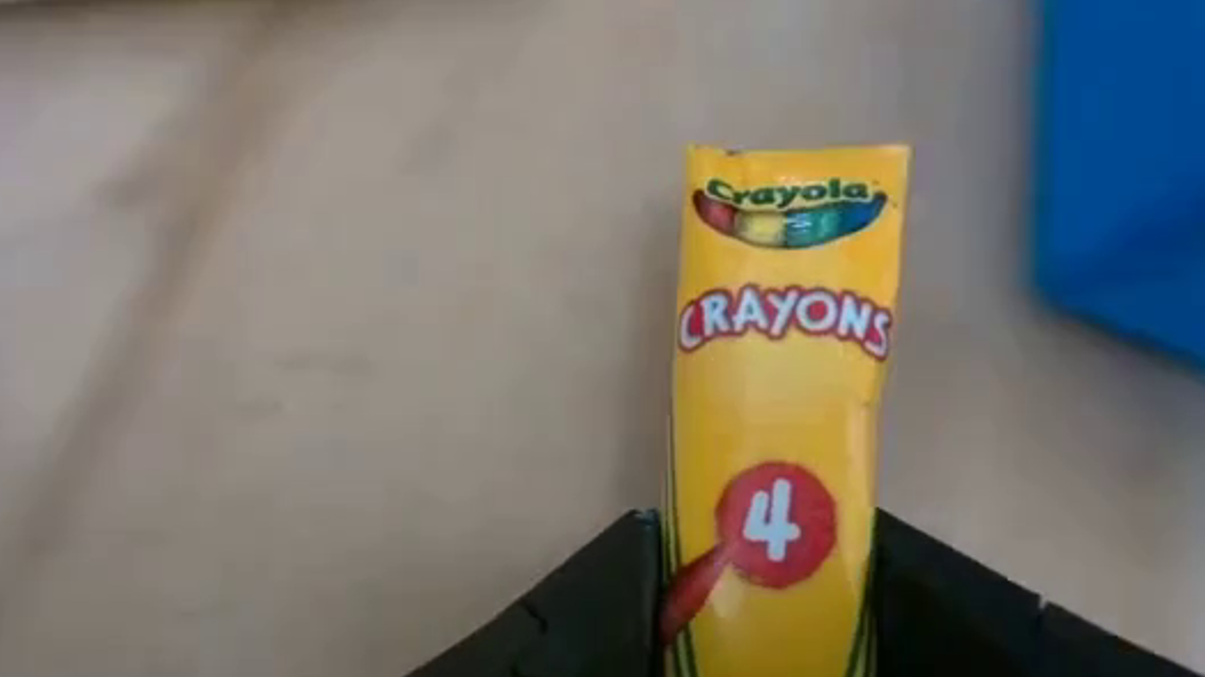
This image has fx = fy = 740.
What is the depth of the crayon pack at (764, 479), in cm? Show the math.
Physical span ≈ 2.6 cm
Edges: (667, 477), (876, 482)
Span in the image = √((876 - 667)² + (482 - 477)²) = 209 px
Distance = focal length · physical span / span in the image = 740 · 2.6 / 209 = 9.2 cm
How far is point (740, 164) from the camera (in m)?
0.097
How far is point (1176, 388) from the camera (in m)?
0.167
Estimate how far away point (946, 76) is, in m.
0.171
